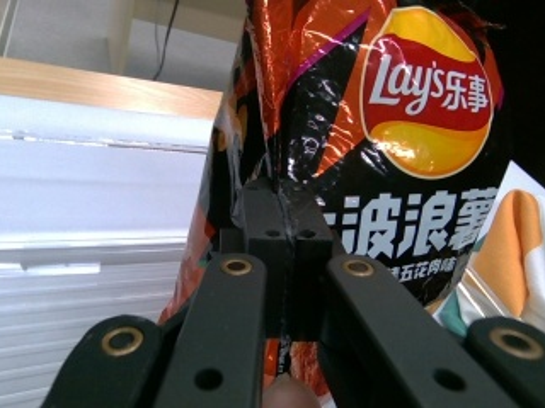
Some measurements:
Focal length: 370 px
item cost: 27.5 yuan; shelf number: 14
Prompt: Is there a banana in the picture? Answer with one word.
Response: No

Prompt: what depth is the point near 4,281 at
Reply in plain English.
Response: Relative to the camera, the point near 4,281 sits at a depth of 7.2 inches.

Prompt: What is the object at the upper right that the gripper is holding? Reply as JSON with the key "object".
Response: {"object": "bag of chips"}

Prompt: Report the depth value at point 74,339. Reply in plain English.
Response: Point 74,339 sits 7.0 inches from the camera.

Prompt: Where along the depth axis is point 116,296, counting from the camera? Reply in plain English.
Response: Along the camera's viewing axis, point 116,296 is 8.0 inches out.

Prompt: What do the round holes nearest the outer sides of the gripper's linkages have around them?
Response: They have brass-colored rings around them.

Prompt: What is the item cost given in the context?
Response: The item cost is 27.5 yuan.

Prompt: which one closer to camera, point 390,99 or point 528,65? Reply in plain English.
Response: Looking at point 390,99 and point 528,65, what sits nearer the lens is point 390,99.

